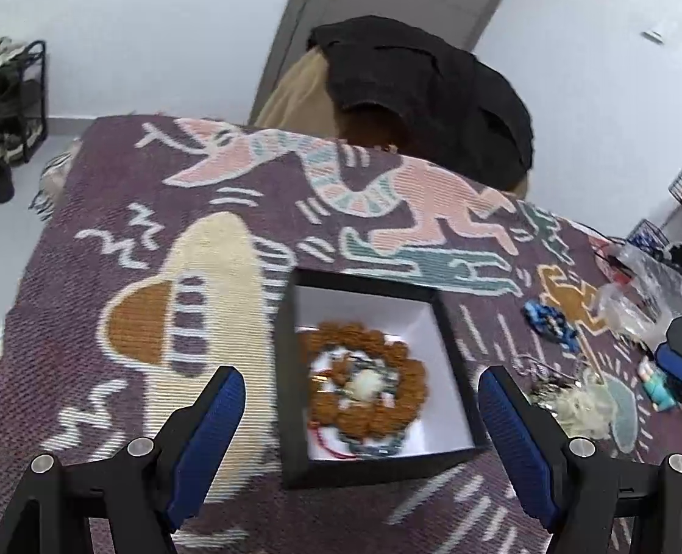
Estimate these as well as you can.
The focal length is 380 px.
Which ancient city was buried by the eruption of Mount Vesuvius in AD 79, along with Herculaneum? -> Pompeii
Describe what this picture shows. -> Two dark gripper fingers with blue pads reach toward an open black box with a white inside, holding a brown fuzzy ring and other small items, on a purple patterned cloth with colourful figures, with a black garment and a door behind.
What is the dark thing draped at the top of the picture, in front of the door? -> A black garment
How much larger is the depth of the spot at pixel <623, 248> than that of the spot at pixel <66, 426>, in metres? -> By about 0.314 meters.
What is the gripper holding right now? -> Nothing
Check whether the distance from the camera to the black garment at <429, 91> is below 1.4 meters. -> yes
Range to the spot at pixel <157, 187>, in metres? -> Maybe 0.301 meters.
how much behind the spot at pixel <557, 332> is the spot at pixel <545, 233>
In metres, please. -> Around 0.186 meters deeper.
